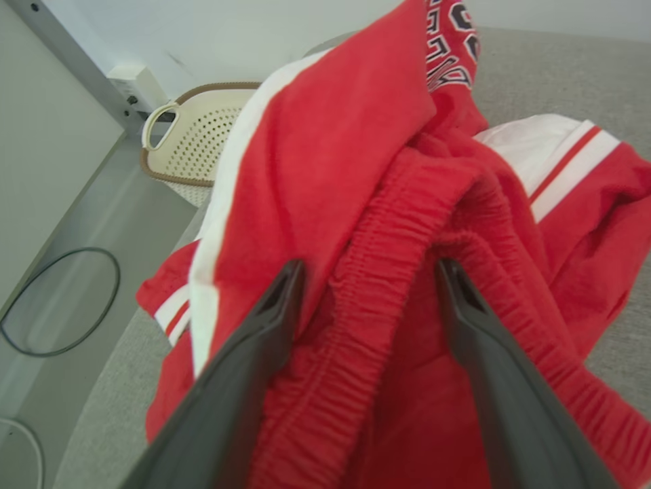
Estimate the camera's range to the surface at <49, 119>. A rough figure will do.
563mm
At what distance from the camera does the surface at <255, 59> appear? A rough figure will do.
502mm
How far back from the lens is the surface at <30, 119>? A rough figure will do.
538mm
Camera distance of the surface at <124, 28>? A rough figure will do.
549mm
